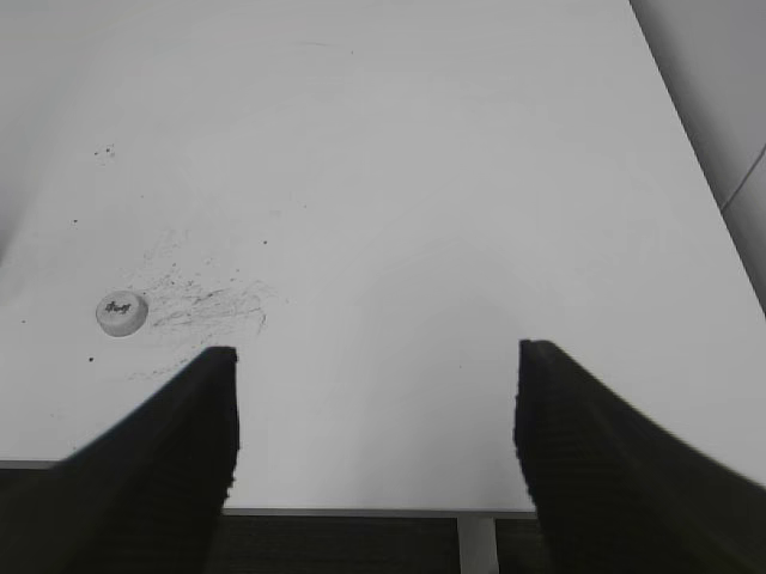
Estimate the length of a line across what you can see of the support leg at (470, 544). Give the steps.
True size ≈ 5.9 cm
Opposite edges: (458, 546), (495, 543)
Size in pixels = √((495 - 458)² + (546 - 543)²) = 37 px
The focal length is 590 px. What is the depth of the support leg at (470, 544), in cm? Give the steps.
Distance = focal length · true size / size in pixels = 590 · 5.9 / 37 = 94.1 cm
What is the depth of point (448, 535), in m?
1.05
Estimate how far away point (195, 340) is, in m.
0.39
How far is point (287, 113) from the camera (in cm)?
52.7
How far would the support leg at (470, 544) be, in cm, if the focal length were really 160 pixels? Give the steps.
Distance = focal length · true size / size in pixels = 160 · 5.9 / 37 = 25.5 cm
